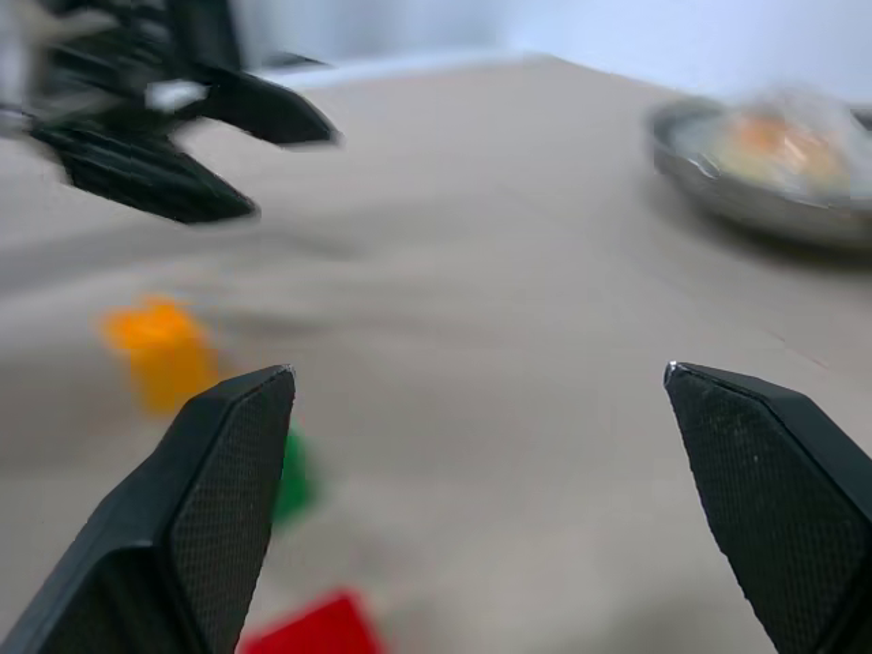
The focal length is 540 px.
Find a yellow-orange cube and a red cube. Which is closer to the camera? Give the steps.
Yellow-orange cube: pixel (160, 349), depth ≈ 21.2 cm
Red cube: pixel (315, 628), depth ≈ 12.2 cm
Comparison: 12.2 < 21.2
Closer: red cube
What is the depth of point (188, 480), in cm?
6.1
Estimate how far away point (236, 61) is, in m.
0.255
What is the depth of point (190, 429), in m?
0.069
